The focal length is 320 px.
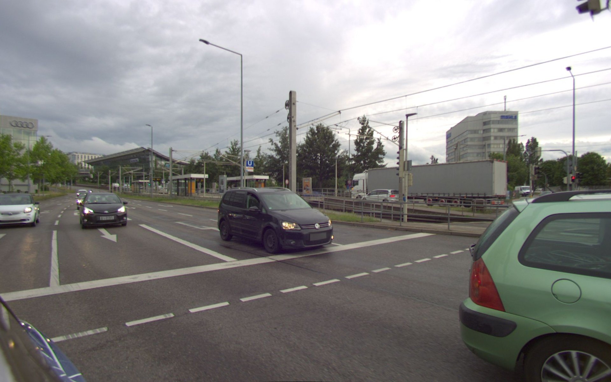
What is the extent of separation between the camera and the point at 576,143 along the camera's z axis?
2799 cm

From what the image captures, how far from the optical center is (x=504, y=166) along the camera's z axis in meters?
25.6

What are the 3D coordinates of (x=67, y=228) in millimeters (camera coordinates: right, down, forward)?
(-10462, 1669, 14264)

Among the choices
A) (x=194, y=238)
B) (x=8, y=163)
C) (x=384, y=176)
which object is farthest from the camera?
(x=8, y=163)

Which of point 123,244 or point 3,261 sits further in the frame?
point 123,244

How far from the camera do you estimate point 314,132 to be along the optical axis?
55623 millimetres

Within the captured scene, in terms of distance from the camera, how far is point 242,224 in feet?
29.2

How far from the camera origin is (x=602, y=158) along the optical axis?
67.7m

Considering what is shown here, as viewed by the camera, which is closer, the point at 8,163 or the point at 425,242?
the point at 425,242

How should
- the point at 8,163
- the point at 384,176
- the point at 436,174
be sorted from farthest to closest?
the point at 8,163
the point at 384,176
the point at 436,174

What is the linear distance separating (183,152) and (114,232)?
33769 millimetres

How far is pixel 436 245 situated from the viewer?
28.9ft

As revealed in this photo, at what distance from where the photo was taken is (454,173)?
2877 cm

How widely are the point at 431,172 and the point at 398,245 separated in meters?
23.8

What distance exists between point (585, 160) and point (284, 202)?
86402 mm

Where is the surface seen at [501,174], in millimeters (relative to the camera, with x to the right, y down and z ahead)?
(16211, -1176, 25613)

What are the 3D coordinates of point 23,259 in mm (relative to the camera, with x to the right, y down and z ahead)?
(-6682, 1619, 7643)

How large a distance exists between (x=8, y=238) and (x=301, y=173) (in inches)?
1914

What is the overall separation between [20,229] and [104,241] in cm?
701

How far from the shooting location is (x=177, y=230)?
41.9ft

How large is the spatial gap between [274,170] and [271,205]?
172 ft

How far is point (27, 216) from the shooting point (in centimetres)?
1474

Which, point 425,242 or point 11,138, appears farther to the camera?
point 11,138
